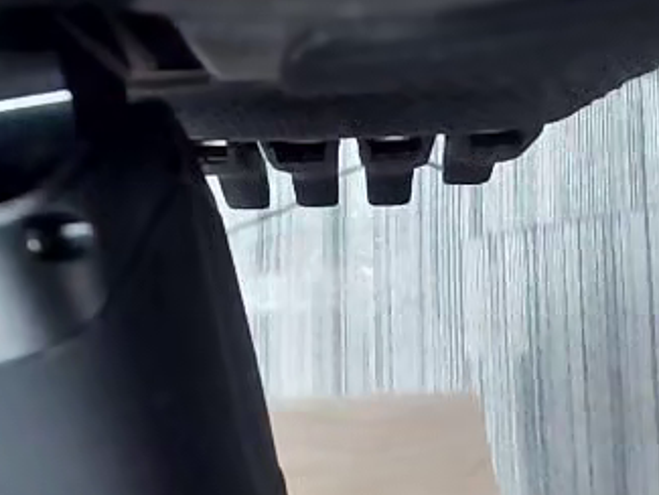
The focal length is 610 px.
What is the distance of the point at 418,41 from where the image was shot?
0.170 feet

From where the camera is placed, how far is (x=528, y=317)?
2.185ft

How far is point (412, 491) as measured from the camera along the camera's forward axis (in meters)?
0.435

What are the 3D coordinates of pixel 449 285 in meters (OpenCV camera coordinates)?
(0.145, 0.046, 0.741)

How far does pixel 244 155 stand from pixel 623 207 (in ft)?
1.942

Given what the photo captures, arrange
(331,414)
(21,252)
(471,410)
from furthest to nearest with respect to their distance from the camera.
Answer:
(471,410)
(331,414)
(21,252)

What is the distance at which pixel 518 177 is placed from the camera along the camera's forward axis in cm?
69.8

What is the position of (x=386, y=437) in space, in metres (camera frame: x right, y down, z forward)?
(0.041, 0.135, 0.429)

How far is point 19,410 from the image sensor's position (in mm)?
49

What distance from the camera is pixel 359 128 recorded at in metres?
0.082

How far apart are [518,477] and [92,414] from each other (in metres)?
0.678

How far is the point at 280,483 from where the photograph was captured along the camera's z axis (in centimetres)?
8.1

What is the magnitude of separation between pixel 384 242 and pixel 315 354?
0.638 ft

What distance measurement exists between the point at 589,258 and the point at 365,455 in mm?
351

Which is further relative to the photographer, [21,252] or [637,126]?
[637,126]

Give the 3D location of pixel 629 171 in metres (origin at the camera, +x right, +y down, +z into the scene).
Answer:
(0.296, -0.074, 0.615)

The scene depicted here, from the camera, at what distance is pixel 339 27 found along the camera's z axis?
0.050 m

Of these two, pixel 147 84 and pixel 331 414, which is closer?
pixel 147 84

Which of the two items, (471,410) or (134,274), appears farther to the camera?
(471,410)

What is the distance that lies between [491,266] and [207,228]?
0.672m

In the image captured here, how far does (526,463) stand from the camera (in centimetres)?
64.1

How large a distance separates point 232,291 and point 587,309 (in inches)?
24.36

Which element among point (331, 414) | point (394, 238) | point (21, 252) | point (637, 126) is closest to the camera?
point (21, 252)
